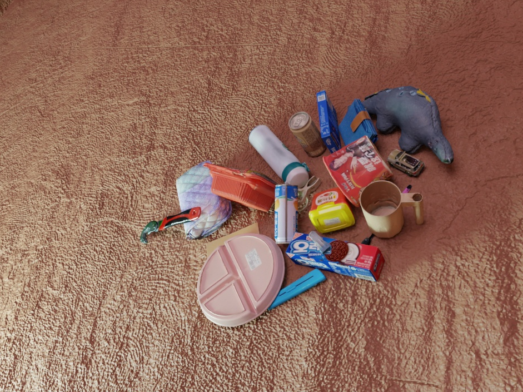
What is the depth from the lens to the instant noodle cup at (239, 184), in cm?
123.9
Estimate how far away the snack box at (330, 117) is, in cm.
128.1
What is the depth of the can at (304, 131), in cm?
126.8
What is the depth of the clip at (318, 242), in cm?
107.4
